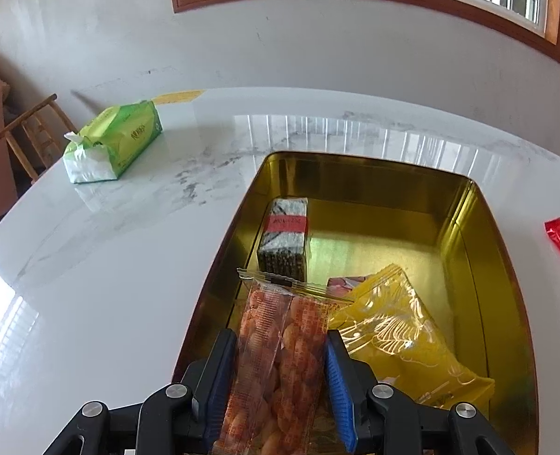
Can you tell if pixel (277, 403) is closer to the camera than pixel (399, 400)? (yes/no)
no
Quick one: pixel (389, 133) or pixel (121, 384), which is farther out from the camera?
pixel (389, 133)
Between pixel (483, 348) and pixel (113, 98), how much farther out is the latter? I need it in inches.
40.2
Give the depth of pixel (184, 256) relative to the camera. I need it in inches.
8.7
